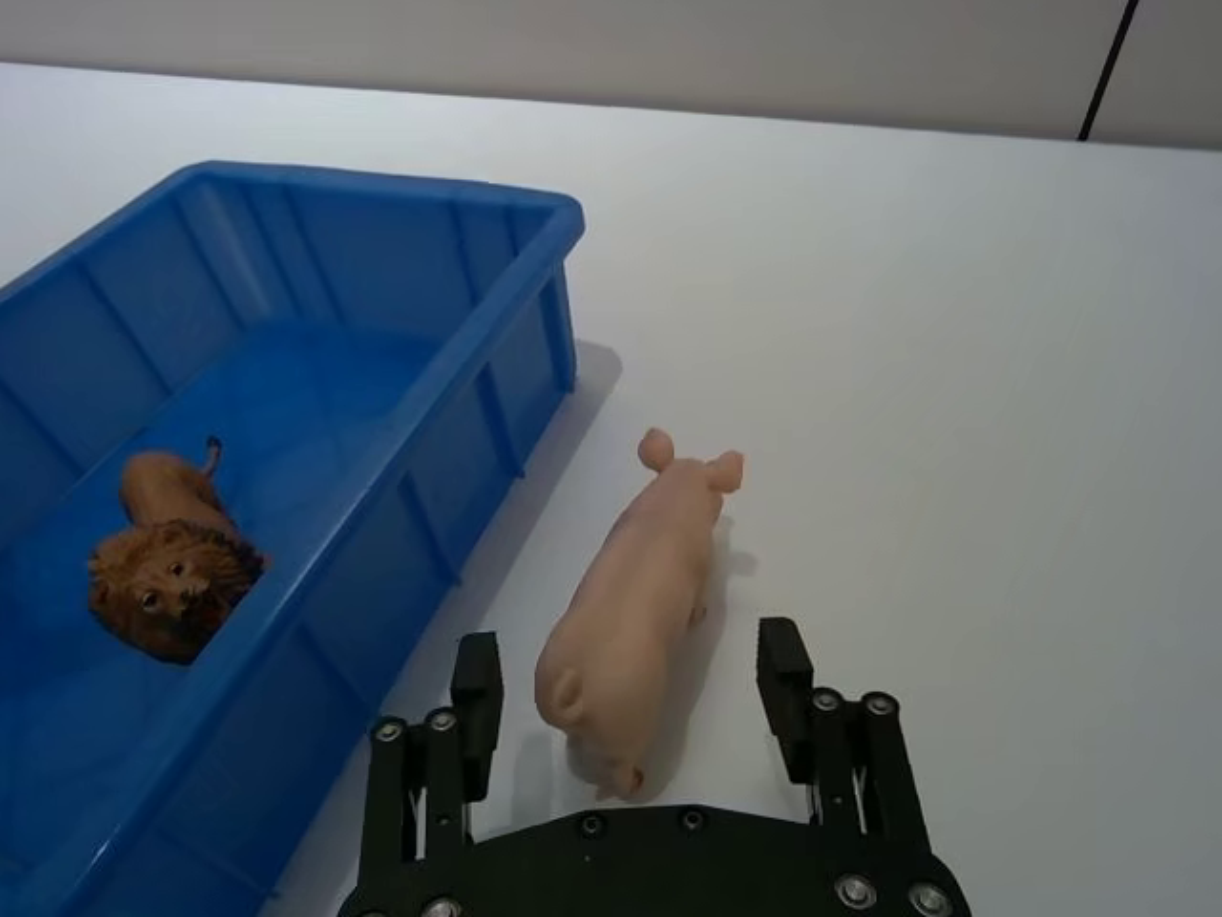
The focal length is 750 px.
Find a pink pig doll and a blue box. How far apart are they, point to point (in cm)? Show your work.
Pink pig doll: pixel (631, 612), depth ≈ 17.7 cm
Blue box: pixel (346, 182), depth ≈ 28.7 cm
Difference in the image plane ≈ 17.7 cm
Depth difference = 28.7 − 17.7 = 11.0 cm
Distance = √(difference in the image plane² + depth difference²) = √(17.7² + 11.0²) = 20.8 cm
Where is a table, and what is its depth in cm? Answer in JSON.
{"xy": [955, 287], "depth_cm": 32.3}
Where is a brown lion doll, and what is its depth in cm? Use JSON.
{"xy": [174, 554], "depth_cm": 17.3}
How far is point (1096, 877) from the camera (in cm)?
17.1
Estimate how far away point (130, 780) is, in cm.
13.2
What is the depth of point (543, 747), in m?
0.203
